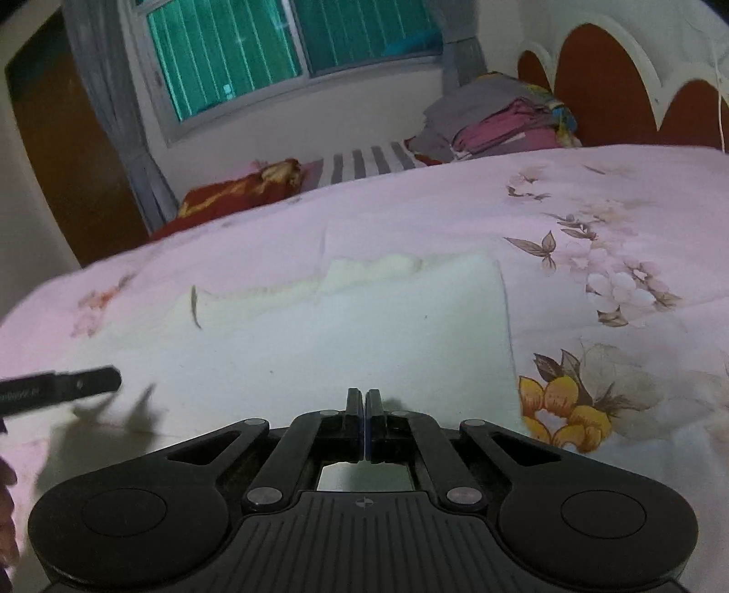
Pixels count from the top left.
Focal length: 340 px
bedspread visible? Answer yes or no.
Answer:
Yes.
